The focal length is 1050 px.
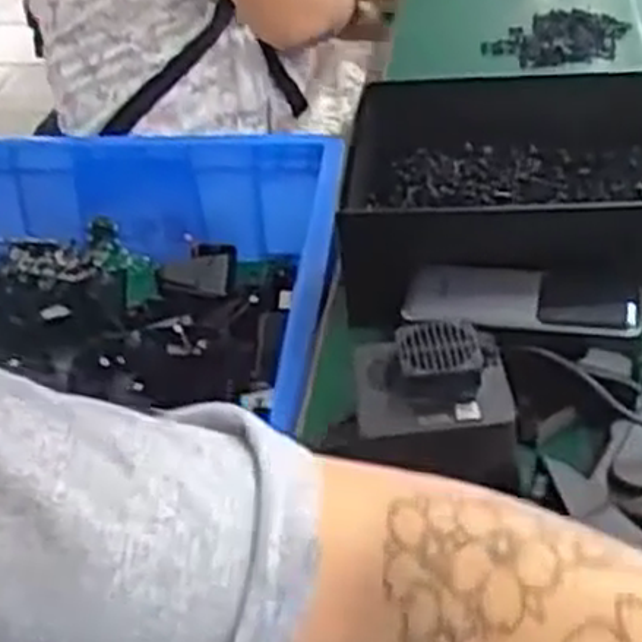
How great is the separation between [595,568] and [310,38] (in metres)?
0.82

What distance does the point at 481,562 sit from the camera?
12.17 inches

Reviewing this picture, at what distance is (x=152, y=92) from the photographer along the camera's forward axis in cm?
103.7

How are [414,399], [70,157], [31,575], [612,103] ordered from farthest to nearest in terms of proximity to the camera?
[70,157] > [612,103] > [414,399] > [31,575]

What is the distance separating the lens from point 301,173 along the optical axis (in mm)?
942

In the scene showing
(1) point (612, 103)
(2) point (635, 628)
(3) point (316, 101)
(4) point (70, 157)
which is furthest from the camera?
(3) point (316, 101)

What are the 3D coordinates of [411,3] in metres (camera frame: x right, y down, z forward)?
(0.121, -0.425, 1.372)

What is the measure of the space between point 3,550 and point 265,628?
2.98 inches

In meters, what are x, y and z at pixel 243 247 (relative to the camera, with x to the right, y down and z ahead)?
(-0.072, -0.069, 0.991)

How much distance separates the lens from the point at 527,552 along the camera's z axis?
12.17 inches

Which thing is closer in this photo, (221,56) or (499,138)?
(499,138)

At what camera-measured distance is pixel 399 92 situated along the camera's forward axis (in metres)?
0.76

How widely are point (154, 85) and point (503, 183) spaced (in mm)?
455

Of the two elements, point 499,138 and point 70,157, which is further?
point 70,157

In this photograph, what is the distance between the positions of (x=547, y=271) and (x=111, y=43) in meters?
0.59

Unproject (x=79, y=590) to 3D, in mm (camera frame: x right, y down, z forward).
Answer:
(-57, 63, 262)

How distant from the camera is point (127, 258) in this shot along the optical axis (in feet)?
3.35

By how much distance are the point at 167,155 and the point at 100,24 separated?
0.17m

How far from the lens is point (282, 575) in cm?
29.1

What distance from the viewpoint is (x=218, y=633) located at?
0.29 m

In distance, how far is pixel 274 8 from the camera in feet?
3.34

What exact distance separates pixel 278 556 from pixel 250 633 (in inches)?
0.83

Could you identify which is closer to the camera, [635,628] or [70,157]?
[635,628]
